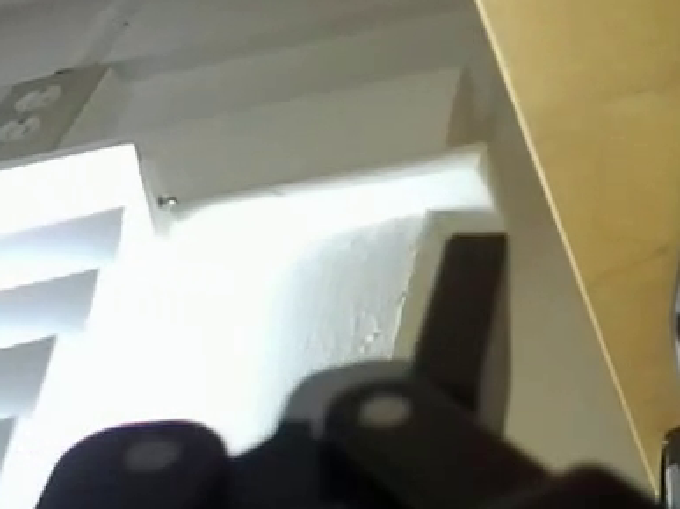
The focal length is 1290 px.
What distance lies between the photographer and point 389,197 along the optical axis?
602 mm

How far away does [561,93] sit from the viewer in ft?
0.801

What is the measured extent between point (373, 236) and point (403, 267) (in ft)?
0.104

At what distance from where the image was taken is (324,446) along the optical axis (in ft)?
0.383

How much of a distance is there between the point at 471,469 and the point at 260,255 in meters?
0.511

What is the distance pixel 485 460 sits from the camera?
108 millimetres

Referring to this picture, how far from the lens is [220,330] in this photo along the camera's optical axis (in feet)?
1.906

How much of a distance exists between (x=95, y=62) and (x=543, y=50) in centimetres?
77.5

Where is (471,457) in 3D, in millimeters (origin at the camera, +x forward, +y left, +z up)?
(109, -11, -17)

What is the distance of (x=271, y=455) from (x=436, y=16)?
77.0 cm

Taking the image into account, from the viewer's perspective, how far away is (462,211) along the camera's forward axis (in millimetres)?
595

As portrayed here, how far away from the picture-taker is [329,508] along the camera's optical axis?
0.382 ft

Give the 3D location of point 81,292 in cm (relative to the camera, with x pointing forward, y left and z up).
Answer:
(55.8, 10.1, -1.4)

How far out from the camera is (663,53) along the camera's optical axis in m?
0.235

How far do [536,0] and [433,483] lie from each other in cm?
14.5

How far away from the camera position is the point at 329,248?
604 millimetres

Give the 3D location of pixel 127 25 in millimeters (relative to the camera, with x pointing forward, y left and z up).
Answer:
(1014, 156, 174)
